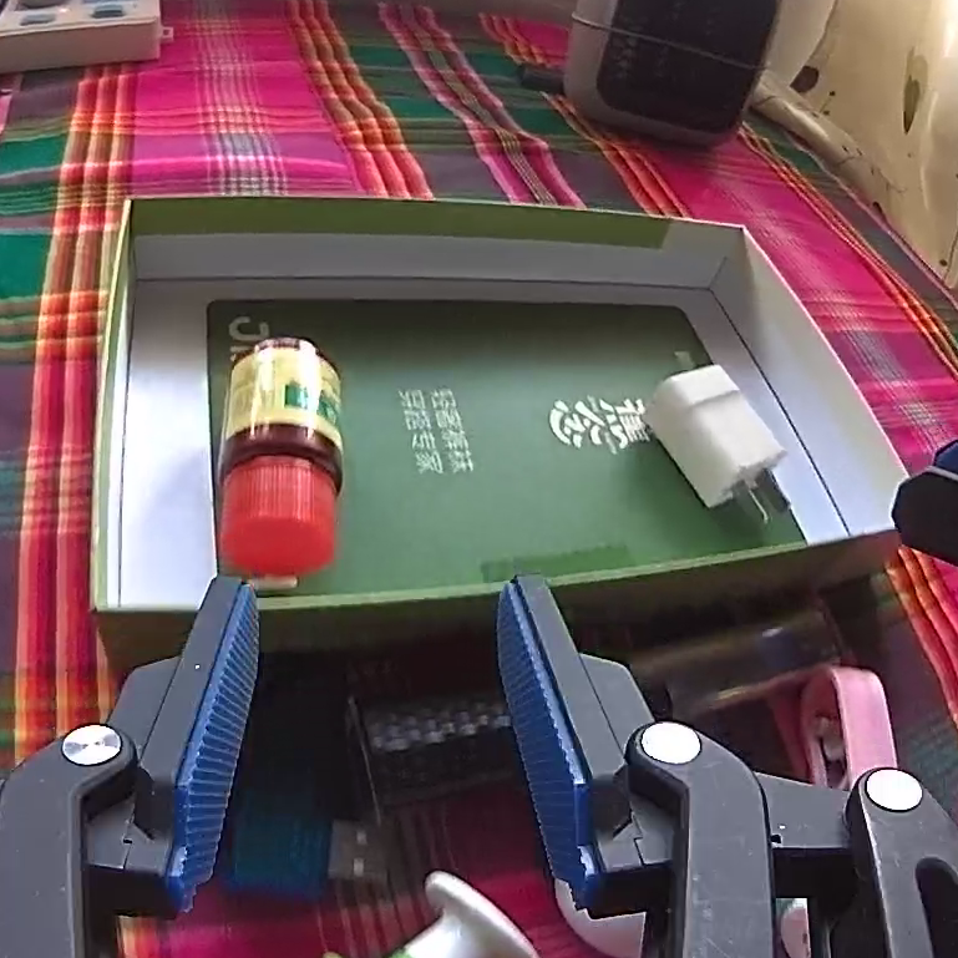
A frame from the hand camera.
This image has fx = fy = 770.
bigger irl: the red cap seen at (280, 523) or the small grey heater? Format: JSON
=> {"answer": "small grey heater"}
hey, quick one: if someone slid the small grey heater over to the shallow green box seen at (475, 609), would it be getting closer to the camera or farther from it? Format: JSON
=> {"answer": "closer"}
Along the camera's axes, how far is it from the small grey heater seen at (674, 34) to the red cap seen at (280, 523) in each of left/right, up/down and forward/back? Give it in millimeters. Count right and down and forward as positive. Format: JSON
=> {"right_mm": -188, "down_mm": 230, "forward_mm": -195}
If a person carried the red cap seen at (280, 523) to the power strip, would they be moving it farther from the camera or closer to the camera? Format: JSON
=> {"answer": "farther"}
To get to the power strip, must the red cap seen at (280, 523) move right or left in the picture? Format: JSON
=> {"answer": "left"}
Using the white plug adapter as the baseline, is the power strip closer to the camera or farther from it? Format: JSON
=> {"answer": "farther"}
